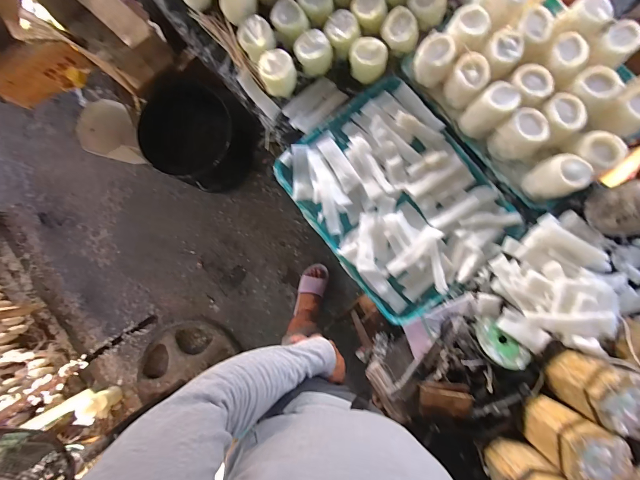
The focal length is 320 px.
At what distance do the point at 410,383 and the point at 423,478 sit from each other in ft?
0.91

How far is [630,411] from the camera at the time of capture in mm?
462

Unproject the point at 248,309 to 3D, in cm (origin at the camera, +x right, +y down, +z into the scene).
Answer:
(-29.9, 28.7, 131.6)

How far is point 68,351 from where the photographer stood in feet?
4.23

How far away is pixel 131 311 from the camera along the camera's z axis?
1.32 metres

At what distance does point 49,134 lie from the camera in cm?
135.8

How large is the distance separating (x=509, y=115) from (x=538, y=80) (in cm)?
7.6

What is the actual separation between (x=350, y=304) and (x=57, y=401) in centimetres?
117.8

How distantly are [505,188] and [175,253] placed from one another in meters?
1.22

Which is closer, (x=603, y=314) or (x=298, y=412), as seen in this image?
(x=298, y=412)

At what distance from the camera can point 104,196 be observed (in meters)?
1.34

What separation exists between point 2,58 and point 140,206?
0.65 meters

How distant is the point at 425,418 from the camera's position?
0.58m

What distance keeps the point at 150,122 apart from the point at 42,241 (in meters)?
0.79

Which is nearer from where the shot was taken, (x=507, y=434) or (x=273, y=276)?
(x=507, y=434)

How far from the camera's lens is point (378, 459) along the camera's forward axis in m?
0.30

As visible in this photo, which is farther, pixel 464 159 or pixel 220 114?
pixel 220 114

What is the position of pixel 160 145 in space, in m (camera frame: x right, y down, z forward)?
(-0.543, -0.321, 1.061)

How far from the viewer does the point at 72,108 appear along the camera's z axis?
135.9 cm

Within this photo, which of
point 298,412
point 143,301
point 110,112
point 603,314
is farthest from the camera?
point 143,301

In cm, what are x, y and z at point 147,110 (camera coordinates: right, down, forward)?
(-57.1, -43.0, 103.1)

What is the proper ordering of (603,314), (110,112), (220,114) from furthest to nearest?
(110,112)
(220,114)
(603,314)

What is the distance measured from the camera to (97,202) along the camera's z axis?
1.32 meters
